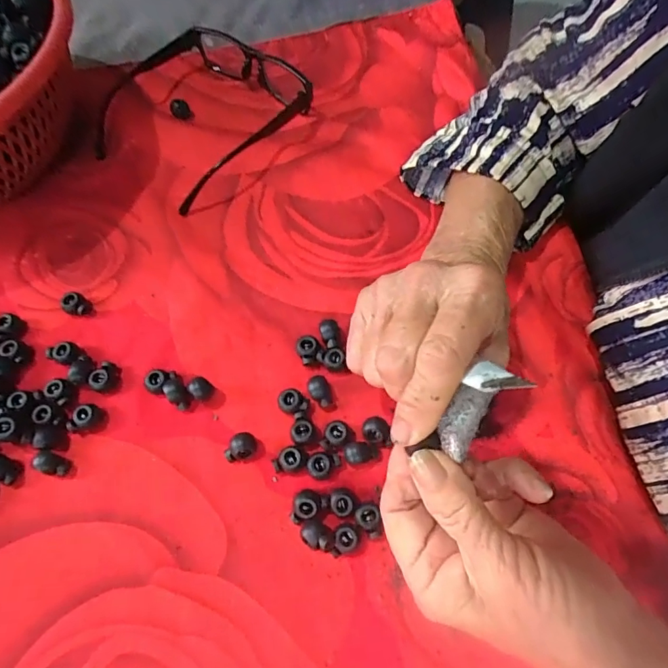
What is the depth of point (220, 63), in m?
0.357
